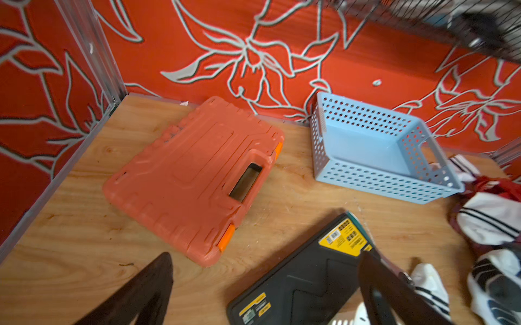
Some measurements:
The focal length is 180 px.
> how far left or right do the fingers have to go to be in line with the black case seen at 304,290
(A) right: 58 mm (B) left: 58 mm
(A)
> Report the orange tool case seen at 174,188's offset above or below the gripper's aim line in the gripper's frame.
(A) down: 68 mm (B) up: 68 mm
(A)
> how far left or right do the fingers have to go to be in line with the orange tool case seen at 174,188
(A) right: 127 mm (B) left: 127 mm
(B)
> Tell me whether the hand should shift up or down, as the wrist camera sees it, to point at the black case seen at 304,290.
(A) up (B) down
(B)
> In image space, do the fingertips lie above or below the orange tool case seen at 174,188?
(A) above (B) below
(B)
